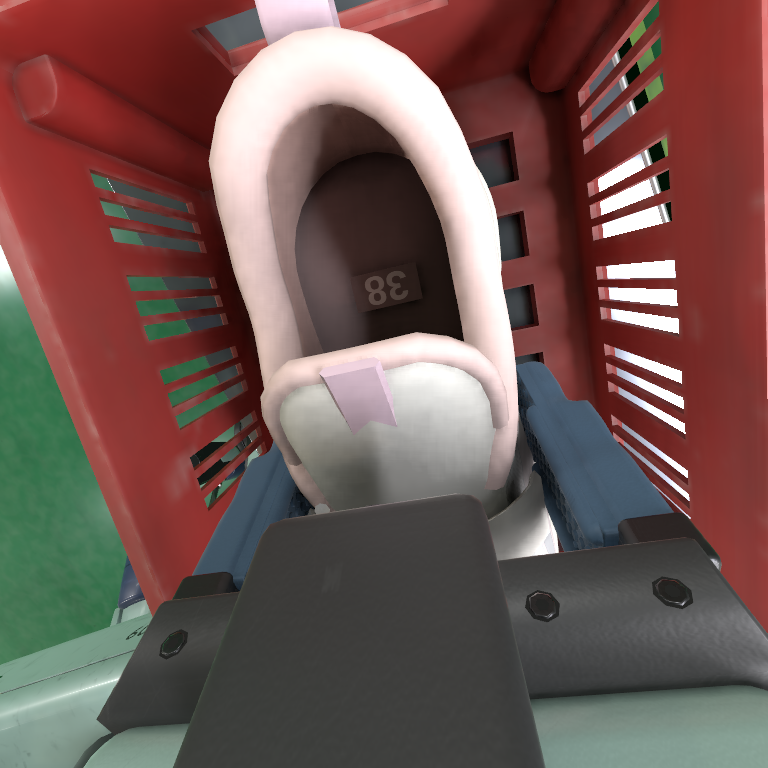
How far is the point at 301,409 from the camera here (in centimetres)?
7.5

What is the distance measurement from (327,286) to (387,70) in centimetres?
9.1

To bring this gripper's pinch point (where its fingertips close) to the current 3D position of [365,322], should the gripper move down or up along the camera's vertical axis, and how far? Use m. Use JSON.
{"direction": "up", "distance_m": 0.037}

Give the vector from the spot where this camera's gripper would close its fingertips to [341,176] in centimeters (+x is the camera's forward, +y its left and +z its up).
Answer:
(-0.6, 2.8, 8.9)

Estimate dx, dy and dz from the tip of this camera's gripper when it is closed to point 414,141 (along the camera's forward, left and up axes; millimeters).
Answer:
(-75, 6, 61)

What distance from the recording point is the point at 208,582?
3.54 inches

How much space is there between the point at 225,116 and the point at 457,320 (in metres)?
0.105

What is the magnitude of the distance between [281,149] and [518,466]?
117mm

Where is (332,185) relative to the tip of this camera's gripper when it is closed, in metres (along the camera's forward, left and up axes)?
(-0.005, 0.032, 0.086)

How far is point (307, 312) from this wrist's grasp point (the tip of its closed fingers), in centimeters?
5.9

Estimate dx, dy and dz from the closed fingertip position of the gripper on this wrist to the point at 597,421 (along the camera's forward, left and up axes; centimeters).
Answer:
(-5.0, -4.4, 0.2)

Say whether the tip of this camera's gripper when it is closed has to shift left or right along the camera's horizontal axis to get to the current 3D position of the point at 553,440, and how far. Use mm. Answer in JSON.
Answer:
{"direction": "right", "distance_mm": 32}

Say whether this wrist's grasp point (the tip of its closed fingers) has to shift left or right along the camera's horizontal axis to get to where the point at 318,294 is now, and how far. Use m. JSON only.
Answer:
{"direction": "left", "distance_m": 0.038}

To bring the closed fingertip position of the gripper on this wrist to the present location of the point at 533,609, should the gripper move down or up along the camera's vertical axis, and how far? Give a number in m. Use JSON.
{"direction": "down", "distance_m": 0.021}

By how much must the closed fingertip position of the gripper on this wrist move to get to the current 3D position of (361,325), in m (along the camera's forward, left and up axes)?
(0.007, 0.021, 0.036)

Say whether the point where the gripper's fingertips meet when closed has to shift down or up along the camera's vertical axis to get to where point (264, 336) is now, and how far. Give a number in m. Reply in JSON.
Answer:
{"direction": "up", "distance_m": 0.025}

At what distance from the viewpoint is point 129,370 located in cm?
16.7

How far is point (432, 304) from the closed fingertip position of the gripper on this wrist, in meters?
0.044

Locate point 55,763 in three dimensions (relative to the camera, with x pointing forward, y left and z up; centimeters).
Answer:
(31.5, 25.4, -29.3)

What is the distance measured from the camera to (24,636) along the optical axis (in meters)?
1.448
